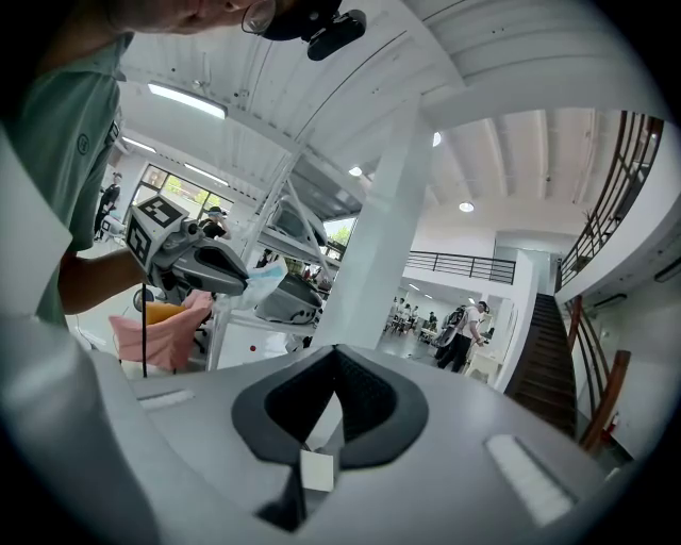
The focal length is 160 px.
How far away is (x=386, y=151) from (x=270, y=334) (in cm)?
179.5

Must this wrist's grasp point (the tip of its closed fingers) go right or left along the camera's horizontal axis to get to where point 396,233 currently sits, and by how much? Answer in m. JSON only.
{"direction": "right", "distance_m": 0.282}

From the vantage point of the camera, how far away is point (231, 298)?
217 mm

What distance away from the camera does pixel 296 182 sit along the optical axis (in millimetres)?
1007

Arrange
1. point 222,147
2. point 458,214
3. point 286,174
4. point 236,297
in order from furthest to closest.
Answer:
point 458,214 → point 222,147 → point 286,174 → point 236,297

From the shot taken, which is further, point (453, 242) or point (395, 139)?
point (453, 242)

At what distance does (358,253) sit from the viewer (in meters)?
0.781

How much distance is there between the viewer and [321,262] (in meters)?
0.849

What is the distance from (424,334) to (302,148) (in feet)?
20.984

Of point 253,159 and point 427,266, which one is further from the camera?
point 427,266

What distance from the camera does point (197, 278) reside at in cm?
17.6

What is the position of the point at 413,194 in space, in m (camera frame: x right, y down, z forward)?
(0.404, -0.406, 0.805)

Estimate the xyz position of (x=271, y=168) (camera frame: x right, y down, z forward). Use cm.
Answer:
(-134.0, -193.1, 272.3)

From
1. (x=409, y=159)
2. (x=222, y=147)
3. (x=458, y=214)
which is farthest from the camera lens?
(x=458, y=214)

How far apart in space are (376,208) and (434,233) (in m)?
7.002

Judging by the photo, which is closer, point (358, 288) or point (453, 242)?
point (358, 288)

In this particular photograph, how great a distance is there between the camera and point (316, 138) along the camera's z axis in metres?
1.713

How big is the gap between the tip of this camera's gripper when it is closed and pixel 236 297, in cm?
18.8

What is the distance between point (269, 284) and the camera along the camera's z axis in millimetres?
247

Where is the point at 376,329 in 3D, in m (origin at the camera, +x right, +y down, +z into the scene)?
(0.180, 0.313, 0.772)

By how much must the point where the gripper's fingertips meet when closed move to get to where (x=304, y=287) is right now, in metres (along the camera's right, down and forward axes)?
(-0.197, 0.064, 0.798)

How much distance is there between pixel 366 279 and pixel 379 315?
0.720ft

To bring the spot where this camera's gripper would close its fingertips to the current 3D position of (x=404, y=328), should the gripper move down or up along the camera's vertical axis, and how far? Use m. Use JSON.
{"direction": "down", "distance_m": 2.190}

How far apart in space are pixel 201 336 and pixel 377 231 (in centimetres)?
239.4

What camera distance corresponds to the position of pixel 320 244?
1031 millimetres

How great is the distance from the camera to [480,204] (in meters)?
4.494

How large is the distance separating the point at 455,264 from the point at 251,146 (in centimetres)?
698.7
